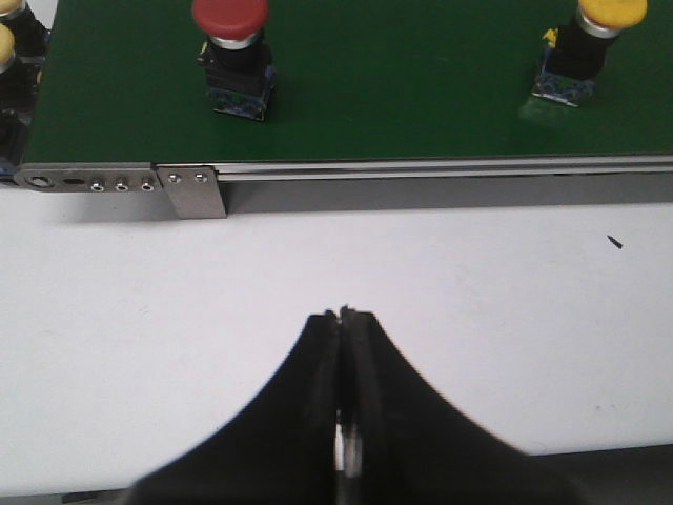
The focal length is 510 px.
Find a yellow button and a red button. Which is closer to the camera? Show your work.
Yellow button: at (5, 34), depth ≈ 32.9 cm
Red button: at (232, 20), depth ≈ 26.4 cm
Compare the depths: 26.4 < 32.9
Closer to the camera: red button
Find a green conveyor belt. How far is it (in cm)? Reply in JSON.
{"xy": [384, 78], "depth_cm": 34.0}
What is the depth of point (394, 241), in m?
0.37
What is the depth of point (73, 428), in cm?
30.5
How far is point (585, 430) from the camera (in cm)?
32.2
